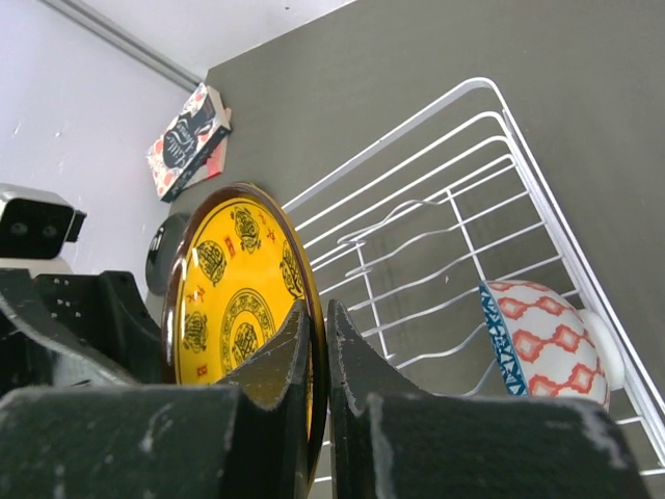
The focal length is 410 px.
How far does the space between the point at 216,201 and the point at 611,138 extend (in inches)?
12.67

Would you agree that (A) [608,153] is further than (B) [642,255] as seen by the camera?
Yes

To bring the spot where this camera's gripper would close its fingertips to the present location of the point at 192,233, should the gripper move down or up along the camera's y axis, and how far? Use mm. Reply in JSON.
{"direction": "up", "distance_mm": 31}

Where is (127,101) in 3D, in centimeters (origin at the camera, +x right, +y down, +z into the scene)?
(-40.3, -29.8, 79.3)

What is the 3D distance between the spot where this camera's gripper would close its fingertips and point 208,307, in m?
0.09

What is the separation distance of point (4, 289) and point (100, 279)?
0.06 metres

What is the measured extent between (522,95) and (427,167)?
11.2 cm

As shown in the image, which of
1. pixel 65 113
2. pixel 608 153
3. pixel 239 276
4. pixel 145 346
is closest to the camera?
pixel 239 276

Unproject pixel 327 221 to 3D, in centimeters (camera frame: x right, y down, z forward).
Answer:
(-0.6, -3.9, 50.9)

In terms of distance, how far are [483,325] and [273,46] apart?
23.43 inches

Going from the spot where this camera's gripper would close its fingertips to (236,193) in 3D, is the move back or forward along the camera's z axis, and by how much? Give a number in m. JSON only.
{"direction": "forward", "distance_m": 0.033}

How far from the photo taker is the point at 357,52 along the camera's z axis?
1.826ft

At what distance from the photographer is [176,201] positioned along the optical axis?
777 millimetres

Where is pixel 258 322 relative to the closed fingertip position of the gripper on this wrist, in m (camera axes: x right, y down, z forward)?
(-0.029, 0.011, 0.031)

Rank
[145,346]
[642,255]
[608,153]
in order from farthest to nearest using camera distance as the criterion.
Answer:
[608,153]
[642,255]
[145,346]

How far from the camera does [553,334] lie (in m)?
0.21

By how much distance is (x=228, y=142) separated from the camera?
0.71 meters

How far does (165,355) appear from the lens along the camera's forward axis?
23.2cm

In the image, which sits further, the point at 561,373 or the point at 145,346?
the point at 145,346

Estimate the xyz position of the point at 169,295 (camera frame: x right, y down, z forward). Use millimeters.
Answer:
(-93, 24, 232)

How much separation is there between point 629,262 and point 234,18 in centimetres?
67.3

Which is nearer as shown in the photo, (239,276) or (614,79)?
(239,276)

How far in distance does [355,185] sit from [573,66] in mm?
247

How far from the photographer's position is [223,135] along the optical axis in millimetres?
710

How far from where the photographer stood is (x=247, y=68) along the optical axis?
734mm

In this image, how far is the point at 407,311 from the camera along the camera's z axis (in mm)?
407

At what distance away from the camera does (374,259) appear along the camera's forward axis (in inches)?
17.67
